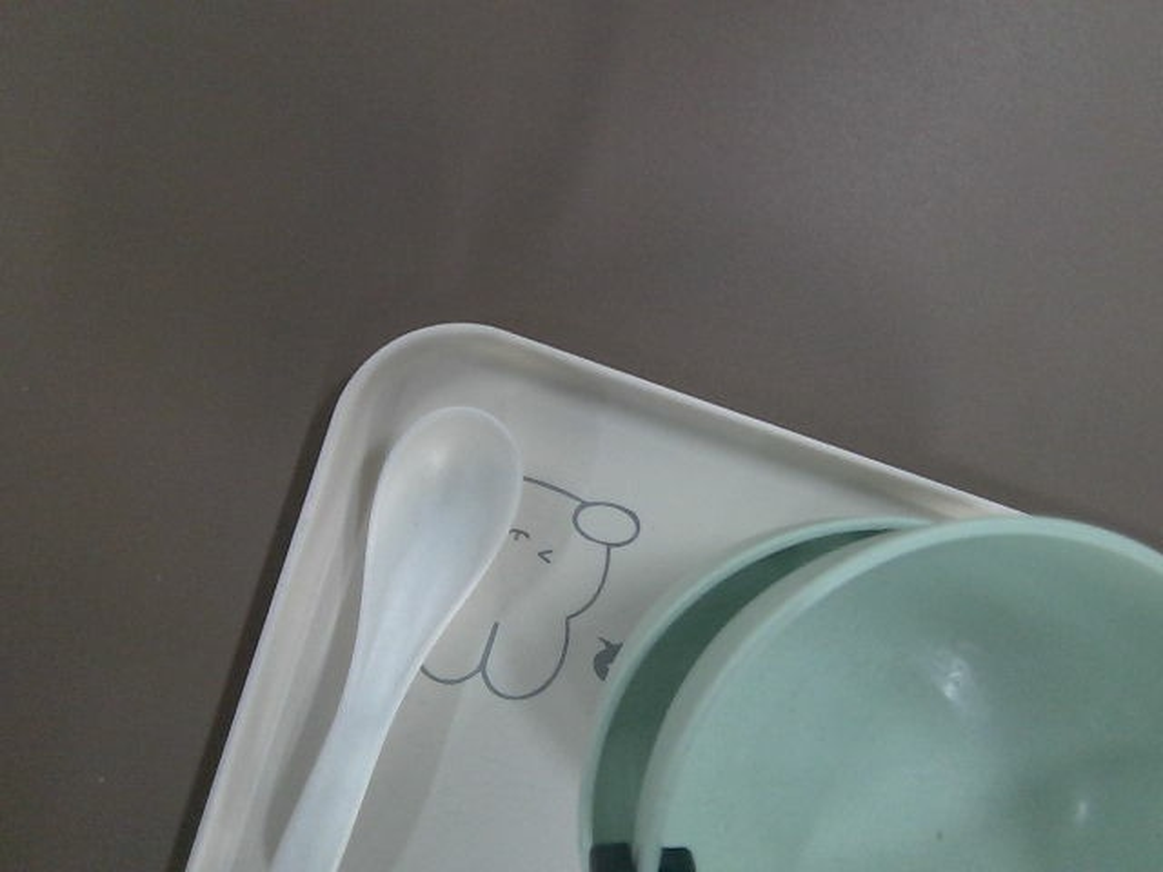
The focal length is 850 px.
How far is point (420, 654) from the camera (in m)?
0.224
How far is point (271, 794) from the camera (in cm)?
23.5
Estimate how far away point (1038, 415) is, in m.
0.256
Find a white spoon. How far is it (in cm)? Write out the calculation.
Pixel: (449, 476)
Edge pixels: (361, 804), (469, 410)
Size in the image = √((469 − 361)² + (804 − 410)²) = 409 px
True size ≈ 10.8 cm
Depth = focal length × true size ÷ size in the image = 850 × 10.8 ÷ 409 = 22.4 cm
